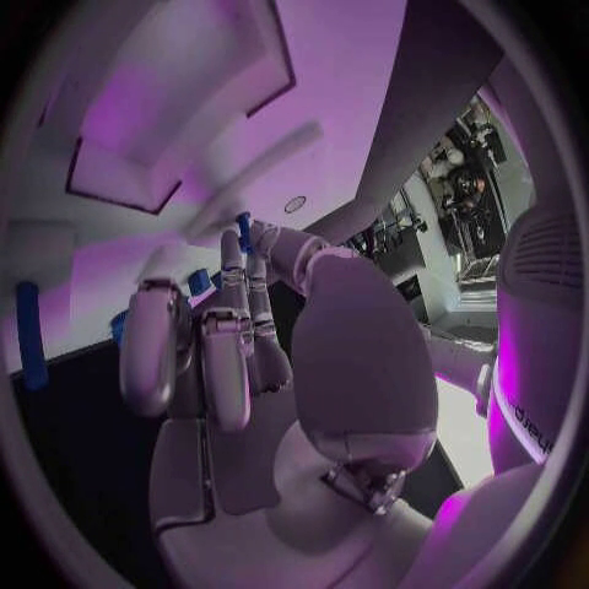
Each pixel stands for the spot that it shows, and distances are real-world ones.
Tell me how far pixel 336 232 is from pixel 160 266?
37.0 centimetres

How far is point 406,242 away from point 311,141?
5.214ft

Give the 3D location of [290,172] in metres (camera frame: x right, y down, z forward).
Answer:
(0.000, -0.068, 0.104)

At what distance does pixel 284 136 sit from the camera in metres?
0.075

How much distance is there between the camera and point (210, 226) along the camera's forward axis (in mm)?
109

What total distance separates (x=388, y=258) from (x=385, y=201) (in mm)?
1189

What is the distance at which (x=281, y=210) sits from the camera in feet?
0.470

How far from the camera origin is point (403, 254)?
1.272 m

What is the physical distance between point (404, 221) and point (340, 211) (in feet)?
4.833

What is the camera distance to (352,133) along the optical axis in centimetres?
9.3

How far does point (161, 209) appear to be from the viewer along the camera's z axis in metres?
0.051

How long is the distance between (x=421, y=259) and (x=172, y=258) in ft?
5.561

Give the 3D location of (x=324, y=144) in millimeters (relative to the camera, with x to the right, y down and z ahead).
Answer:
(24, -82, 94)

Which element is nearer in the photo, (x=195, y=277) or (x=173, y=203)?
(x=173, y=203)

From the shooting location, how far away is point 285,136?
0.075 m

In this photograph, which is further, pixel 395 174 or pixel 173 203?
pixel 395 174

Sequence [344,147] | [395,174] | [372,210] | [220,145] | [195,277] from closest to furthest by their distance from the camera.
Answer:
[220,145] < [344,147] < [195,277] < [395,174] < [372,210]

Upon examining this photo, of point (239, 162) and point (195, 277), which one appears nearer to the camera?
point (239, 162)

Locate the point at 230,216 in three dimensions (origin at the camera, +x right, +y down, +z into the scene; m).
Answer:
(-0.044, -0.045, 0.111)

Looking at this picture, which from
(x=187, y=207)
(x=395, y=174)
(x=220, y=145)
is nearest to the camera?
(x=220, y=145)

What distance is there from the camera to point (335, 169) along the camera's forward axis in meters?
0.130

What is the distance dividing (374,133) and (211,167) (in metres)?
0.127

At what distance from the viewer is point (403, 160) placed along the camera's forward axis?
0.167 m
